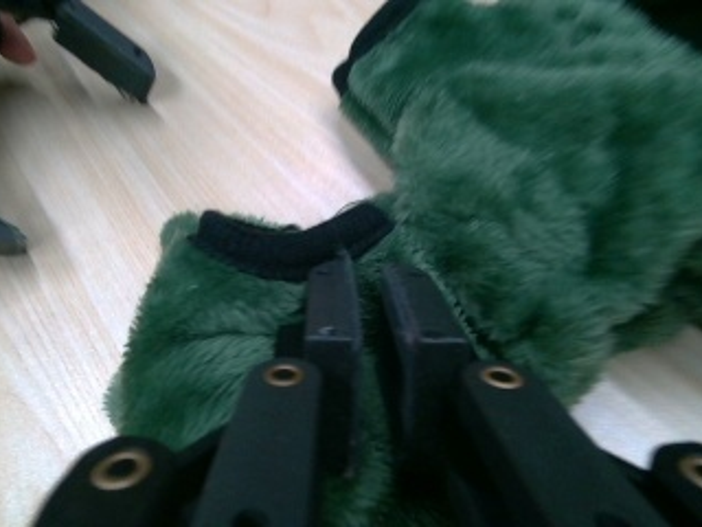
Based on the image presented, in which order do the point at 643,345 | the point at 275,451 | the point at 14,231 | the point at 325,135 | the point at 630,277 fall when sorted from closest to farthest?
the point at 275,451
the point at 630,277
the point at 643,345
the point at 14,231
the point at 325,135

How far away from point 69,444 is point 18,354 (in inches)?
1.52

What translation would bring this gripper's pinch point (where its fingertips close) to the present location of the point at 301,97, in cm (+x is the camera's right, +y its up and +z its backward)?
(-2.1, 7.5, -8.3)

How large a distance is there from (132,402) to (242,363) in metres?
0.026

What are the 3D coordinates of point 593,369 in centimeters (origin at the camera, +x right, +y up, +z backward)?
(4.6, -2.0, -9.4)

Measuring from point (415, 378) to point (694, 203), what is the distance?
8.3 centimetres

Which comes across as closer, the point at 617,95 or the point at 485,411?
the point at 485,411

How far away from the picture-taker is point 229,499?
1.89 inches

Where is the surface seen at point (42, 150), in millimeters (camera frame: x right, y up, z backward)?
(-133, 49, -196)

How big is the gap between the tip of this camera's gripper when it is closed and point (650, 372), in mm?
81

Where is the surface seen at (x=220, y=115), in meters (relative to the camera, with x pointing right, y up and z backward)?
(-0.055, 0.062, -0.195)

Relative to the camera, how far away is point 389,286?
0.091 meters

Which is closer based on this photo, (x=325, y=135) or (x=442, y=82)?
(x=442, y=82)

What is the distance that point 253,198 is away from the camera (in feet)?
0.559

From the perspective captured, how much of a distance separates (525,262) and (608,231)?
1.8 cm

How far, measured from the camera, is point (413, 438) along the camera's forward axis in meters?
0.076

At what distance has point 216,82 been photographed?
0.206 meters

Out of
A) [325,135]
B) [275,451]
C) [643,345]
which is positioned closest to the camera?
[275,451]

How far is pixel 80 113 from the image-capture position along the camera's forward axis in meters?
0.206

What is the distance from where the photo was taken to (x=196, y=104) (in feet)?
0.657

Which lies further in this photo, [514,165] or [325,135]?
[325,135]

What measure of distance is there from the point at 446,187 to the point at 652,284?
43mm

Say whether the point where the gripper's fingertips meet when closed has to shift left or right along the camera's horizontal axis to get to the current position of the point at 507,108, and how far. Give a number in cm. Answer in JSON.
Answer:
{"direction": "right", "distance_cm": 3.3}

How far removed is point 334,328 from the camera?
7.6cm

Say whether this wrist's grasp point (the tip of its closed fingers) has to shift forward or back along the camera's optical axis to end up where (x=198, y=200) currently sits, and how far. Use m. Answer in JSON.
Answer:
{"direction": "forward", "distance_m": 0.060}

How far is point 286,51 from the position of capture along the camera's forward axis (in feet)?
0.696
